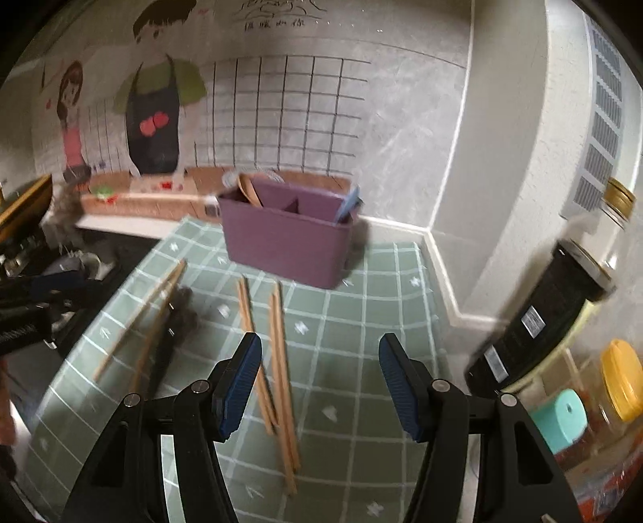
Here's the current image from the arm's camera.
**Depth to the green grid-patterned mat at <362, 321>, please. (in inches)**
11.8 inches

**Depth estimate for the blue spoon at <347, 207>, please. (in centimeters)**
30.0 centimeters

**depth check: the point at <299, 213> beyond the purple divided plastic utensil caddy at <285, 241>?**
Yes

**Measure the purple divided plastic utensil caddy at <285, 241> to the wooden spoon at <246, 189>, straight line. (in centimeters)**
11.4 centimeters

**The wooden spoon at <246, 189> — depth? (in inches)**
13.5 inches

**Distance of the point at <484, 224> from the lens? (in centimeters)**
21.7 centimeters

